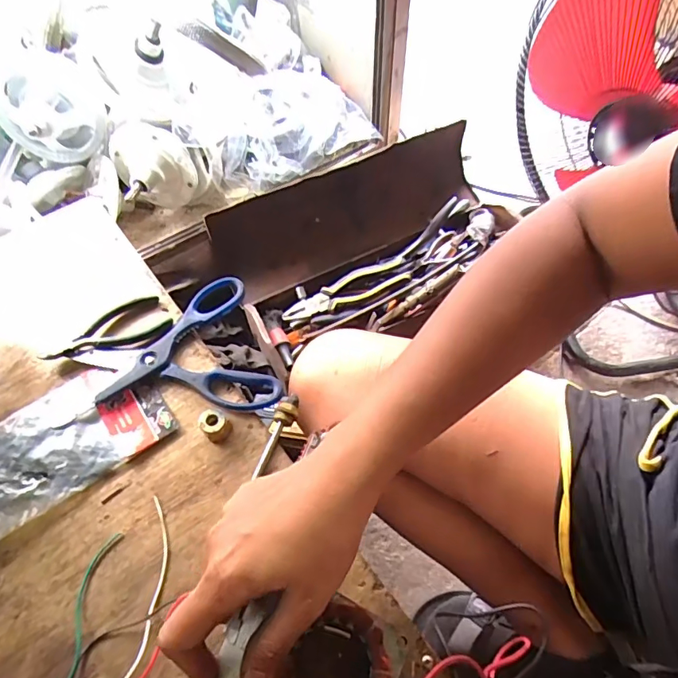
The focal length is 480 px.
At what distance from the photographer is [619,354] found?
2.654 feet

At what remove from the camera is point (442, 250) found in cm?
76.9

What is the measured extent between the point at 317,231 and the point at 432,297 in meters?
0.243

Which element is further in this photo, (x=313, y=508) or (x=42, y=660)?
(x=42, y=660)

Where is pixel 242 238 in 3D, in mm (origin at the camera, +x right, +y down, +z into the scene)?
(-147, -153, 732)

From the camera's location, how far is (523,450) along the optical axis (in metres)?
0.420

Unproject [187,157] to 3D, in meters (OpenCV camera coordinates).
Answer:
(-0.209, -0.250, 0.667)

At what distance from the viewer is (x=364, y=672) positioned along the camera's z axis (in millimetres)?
292

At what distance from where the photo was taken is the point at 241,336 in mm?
764

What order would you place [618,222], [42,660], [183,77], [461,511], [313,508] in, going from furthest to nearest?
[183,77] > [461,511] > [42,660] > [618,222] > [313,508]

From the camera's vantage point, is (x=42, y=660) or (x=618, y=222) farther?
(x=42, y=660)

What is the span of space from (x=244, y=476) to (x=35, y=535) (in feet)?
0.522

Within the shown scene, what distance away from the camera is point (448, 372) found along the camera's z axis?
0.924 ft

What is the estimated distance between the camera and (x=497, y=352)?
29.1 centimetres

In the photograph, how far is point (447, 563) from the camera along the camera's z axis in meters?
0.459

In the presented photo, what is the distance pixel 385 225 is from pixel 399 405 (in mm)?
607

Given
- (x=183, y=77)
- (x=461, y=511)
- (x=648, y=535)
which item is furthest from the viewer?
(x=183, y=77)

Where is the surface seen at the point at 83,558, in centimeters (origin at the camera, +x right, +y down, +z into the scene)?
(-18.9, 16.2, 35.6)

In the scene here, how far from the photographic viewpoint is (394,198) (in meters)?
0.812

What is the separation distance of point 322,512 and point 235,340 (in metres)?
0.525

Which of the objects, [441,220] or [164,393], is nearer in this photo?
[164,393]

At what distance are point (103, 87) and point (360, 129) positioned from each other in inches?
15.13

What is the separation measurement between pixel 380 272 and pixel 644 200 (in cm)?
47.3
